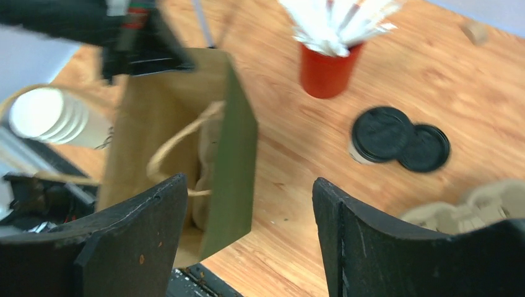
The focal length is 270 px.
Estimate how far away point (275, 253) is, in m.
0.485
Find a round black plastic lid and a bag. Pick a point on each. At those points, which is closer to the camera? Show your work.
Round black plastic lid: pixel (427, 151), depth: about 47.8 cm
Bag: pixel (176, 103), depth: about 38.7 cm
Depths: 38.7 < 47.8
Closer: bag
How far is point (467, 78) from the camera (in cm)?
51.6
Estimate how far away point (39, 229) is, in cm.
48.0
